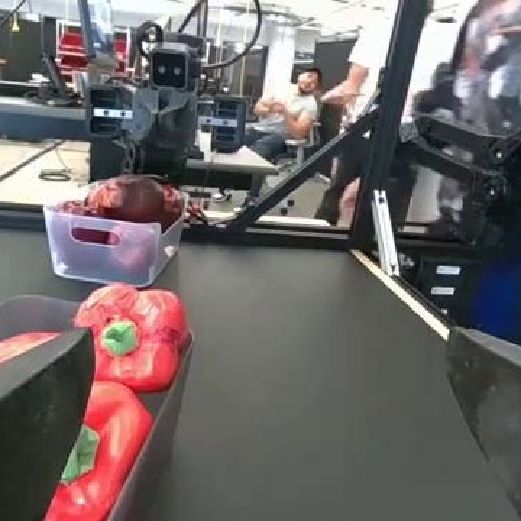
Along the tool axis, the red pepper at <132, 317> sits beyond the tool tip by 0.148 m.
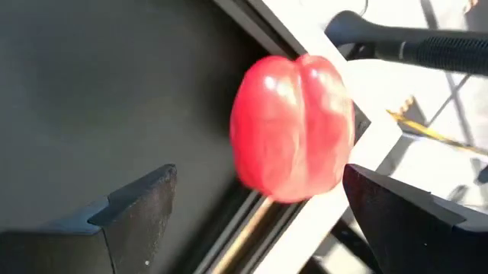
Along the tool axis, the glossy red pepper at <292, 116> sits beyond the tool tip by 0.057 m.
